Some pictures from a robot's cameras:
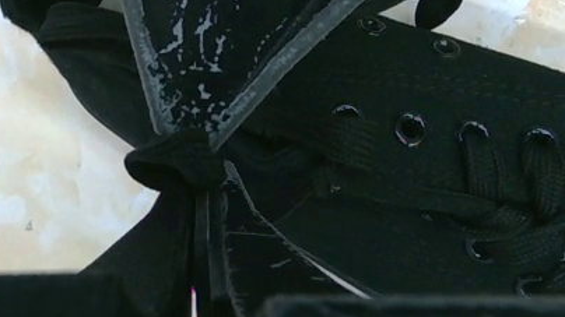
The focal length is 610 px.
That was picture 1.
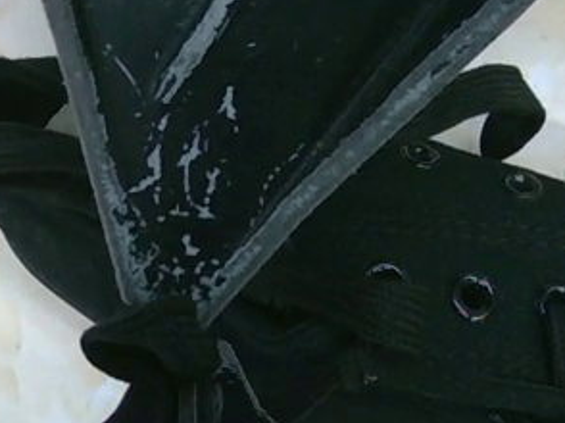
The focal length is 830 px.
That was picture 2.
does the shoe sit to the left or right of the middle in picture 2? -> Right
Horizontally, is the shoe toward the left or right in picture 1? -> Right
